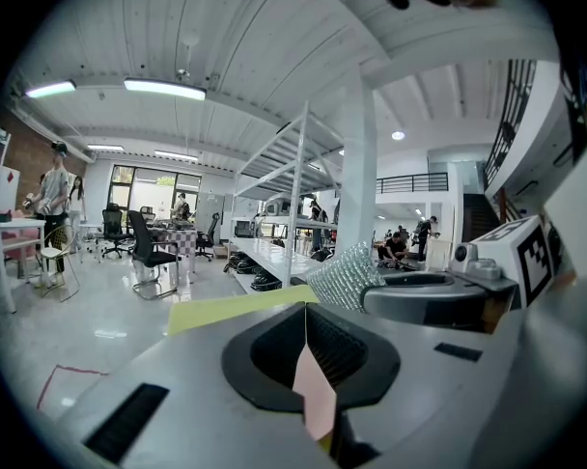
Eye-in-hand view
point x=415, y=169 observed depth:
17 ft
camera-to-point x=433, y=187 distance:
16 ft
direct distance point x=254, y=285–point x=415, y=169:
26 ft
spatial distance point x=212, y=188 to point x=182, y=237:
12 ft
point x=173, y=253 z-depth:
6 ft
